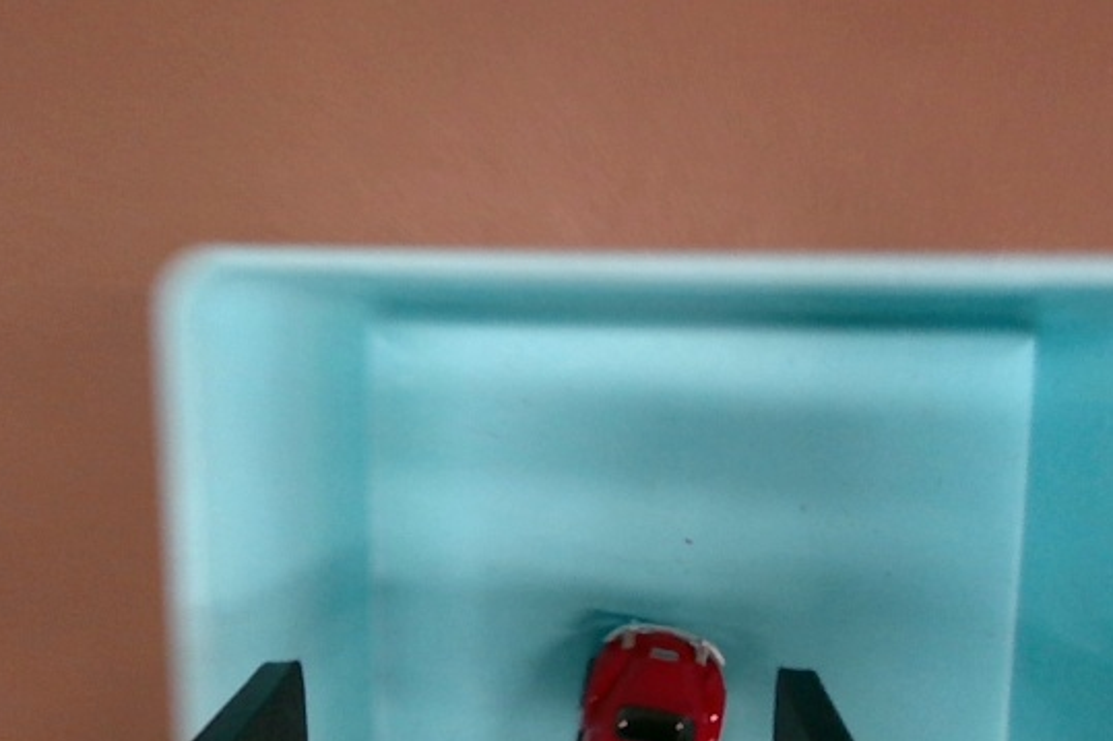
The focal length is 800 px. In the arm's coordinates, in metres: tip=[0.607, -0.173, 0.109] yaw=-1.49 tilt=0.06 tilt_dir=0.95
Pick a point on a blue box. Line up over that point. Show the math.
Blue box: pixel (950, 486)
Spot straight below the gripper: (579, 553)
Error right in the picture ≈ 0.121 m
Error up in the picture ≈ 0.021 m
Picture right, in the arm's axes = (cos(yaw), sin(yaw)) = (cos(-1.49), sin(-1.49)) = (0.081, -0.997)
Picture up, in the arm's axes = (-sin(yaw), cos(yaw)) = (0.997, 0.081)
Move = error right · picture right + error up · picture up = 0.121 · (0.081, -0.997) + 0.021 · (0.997, 0.081) = (0.031, -0.119) m
Goal = tip + move = (0.607, -0.173) + (0.031, -0.119) = (0.638, -0.292) m
Distance to move = √(0.031² + (-0.119)²) = 0.123 m
Lined up to begin with (within 0.02 m)? 0.123 ≥ 0.02, so no
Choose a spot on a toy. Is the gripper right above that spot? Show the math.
Toy: pixel (651, 704)
Spot straight below the gripper: (579, 553)
Error right in the picture ≈ 0.022 m
Error up in the picture ≈ -0.034 m
Picture right, in the arm's axes = (cos(yaw), sin(yaw)) = (cos(-1.49), sin(-1.49)) = (0.081, -0.997)
Picture up, in the arm's axes = (-sin(yaw), cos(yaw)) = (0.997, 0.081)
Move = error right · picture right + error up · picture up = 0.022 · (0.081, -0.997) + (-0.034) · (0.997, 0.081) = (-0.032, -0.025) m
Goal = tip + move = (0.607, -0.173) + (-0.032, -0.025) = (0.575, -0.198) m
Distance to move = √((-0.032)² + (-0.025)²) = 0.041 m
Lined up (within 0.02 m)? 0.041 ≥ 0.02, so no
